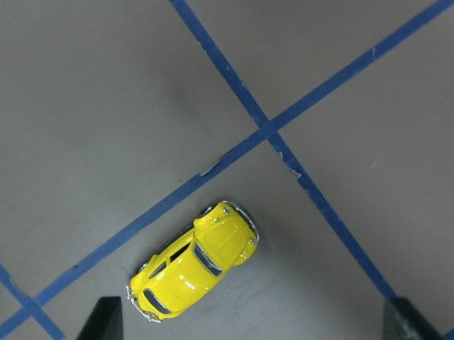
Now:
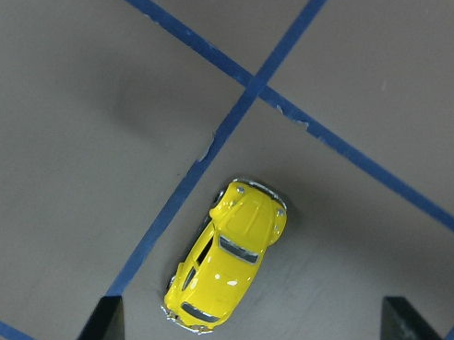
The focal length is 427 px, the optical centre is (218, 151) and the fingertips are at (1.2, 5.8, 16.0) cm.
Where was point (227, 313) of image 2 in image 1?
[179, 311]
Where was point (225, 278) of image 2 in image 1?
[188, 281]
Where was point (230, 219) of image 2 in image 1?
[209, 233]
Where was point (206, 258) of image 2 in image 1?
[178, 258]
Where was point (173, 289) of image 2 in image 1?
[142, 275]
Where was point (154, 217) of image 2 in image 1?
[146, 209]
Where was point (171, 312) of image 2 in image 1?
[132, 293]
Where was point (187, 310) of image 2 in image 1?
[147, 296]
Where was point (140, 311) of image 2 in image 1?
[106, 284]
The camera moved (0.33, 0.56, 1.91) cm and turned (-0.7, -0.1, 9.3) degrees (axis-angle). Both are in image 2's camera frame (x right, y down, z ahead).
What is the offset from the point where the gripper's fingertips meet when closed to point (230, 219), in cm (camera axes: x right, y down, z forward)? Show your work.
In image 1: (209, 233)
Lens distortion: small
Without the rotation = (209, 233) rotated by (0.7, 0.1, -9.3) degrees = (223, 228)
Disparity in y = 228 − 219 = 9 px, too small to triangulate
Depth ≈ 27.8 cm
Right of the camera = (x − centre x) × depth ÷ focal length = (230 − 218) × 27.8 ÷ 427 = 0.8 cm
Down from the camera = (y − centre y) × depth ÷ focal length = (219 − 151) × 27.8 ÷ 427 = 4.4 cm
Offset = (right, down, depth) − fingertips = (0.8, 4.4, 27.8) − (1.2, 5.8, 16.0) = (-0.4, -1.4, 11.8) cm
Would the fingertips close on that exact spot? no
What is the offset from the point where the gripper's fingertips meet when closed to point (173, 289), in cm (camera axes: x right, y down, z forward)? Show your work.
In image 1: (142, 275)
Lens distortion: small
Without the rotation = (142, 275) rotated by (0.7, 0.1, -9.3) degrees = (164, 280)
Disparity in x = 164 − 173 = -9 px, too small to triangulate
Depth ≈ 29.2 cm
Right of the camera = (x − centre x) × depth ÷ focal length = (173 − 218) × 29.2 ÷ 427 = -3.1 cm
Down from the camera = (y − centre y) × depth ÷ focal length = (289 − 151) × 29.2 ÷ 427 = 9.4 cm
Offset = (right, down, depth) − fingertips = (-3.1, 9.4, 29.2) − (1.2, 5.8, 16.0) = (-4.3, 3.6, 13.2) cm
Would the fingertips close on that exact spot? no
